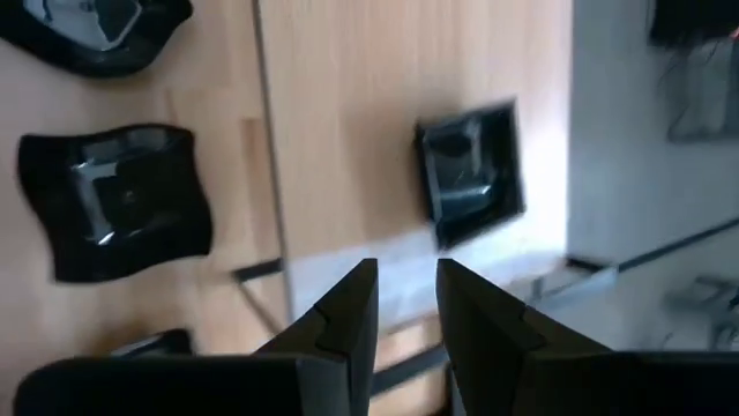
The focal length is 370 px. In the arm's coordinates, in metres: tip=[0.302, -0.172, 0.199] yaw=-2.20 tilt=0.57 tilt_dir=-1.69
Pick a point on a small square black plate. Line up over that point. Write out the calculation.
Small square black plate: pixel (468, 173)
Where the gripper would land: (328, 238)
Offset right in the image ≈ 0.068 m
Offset up in the image ≈ 0.029 m
Image right, in the arm's axes = (cos(yaw), sin(yaw)) = (cos(-2.20), sin(-2.20)) = (-0.589, -0.808)
Image up, in the arm's axes = (-sin(yaw), cos(yaw)) = (0.808, -0.589)
Move = offset right × image right + offset up × image up = 0.068 × (-0.589, -0.808) + 0.029 × (0.808, -0.589) = (-0.017, -0.072) m
Target = tip + move = (0.302, -0.172) + (-0.017, -0.072) = (0.285, -0.244) m
Length of the move = √((-0.017)² + (-0.072)²) = 0.074 m
Lined up before moving (within 0.02 m)? 0.074 ≥ 0.02, so no
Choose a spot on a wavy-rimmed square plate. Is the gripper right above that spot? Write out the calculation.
Wavy-rimmed square plate: pixel (117, 201)
Where the gripper would land: (328, 238)
Offset right in the image ≈ -0.088 m
Offset up in the image ≈ 0.012 m
Image right, in the arm's axes = (cos(yaw), sin(yaw)) = (cos(-2.20), sin(-2.20)) = (-0.589, -0.808)
Image up, in the arm's axes = (-sin(yaw), cos(yaw)) = (0.808, -0.589)
Move = offset right × image right + offset up × image up = -0.088 × (-0.589, -0.808) + 0.012 × (0.808, -0.589) = (0.062, 0.064) m
Target = tip + move = (0.302, -0.172) + (0.062, 0.064) = (0.364, -0.108) m
Length of the move = √(0.062² + 0.064²) = 0.089 m
Lined up (within 0.02 m)? 0.089 ≥ 0.02, so no
